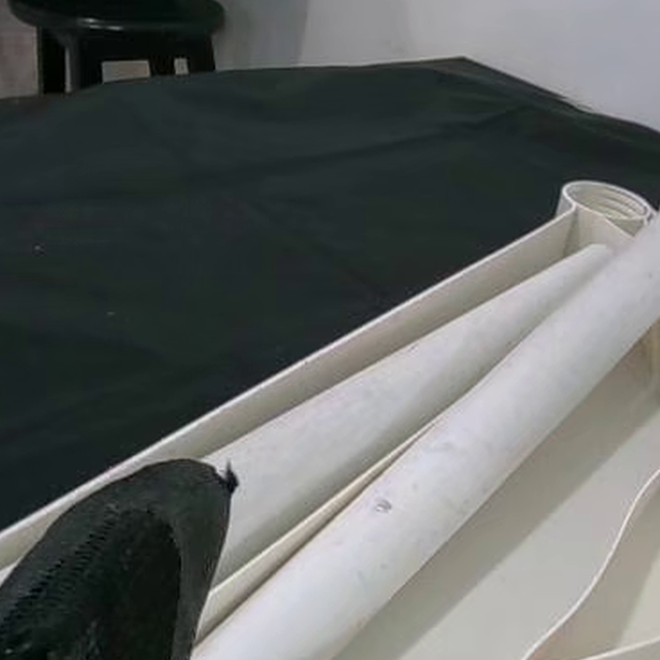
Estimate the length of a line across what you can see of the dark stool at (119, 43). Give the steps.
Actual size ≈ 22.6 cm
Edge pixels: (37, 39), (213, 48)
Size in pixels = √((213 - 37)² + (48 - 39)²) = 176 px
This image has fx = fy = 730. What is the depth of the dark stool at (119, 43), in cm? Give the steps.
Depth = focal length × actual size / size in pixels = 730 × 22.6 / 176 = 93.7 cm
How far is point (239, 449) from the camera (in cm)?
23.8
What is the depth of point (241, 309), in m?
0.371
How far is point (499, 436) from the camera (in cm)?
25.4
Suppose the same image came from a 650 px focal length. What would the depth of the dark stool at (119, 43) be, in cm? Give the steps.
Depth = focal length × actual size / size in pixels = 650 × 22.6 / 176 = 83.5 cm
